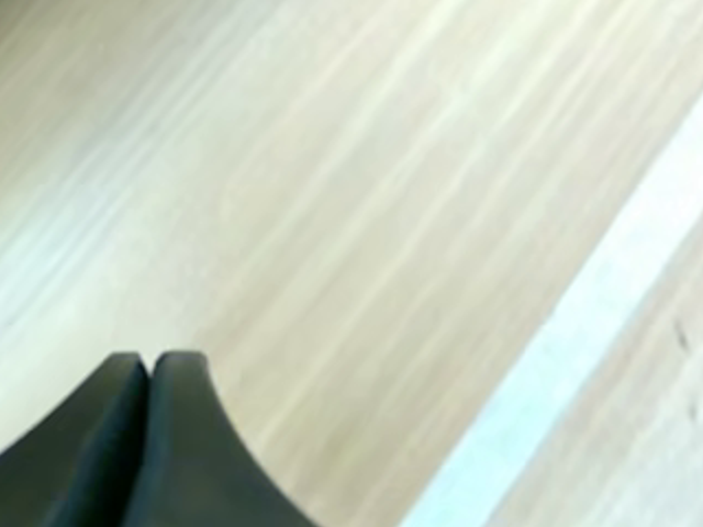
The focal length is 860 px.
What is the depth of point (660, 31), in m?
0.172
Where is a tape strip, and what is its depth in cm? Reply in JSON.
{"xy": [640, 258], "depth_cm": 16.4}
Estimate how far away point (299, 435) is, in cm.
16.2
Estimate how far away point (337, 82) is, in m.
0.175
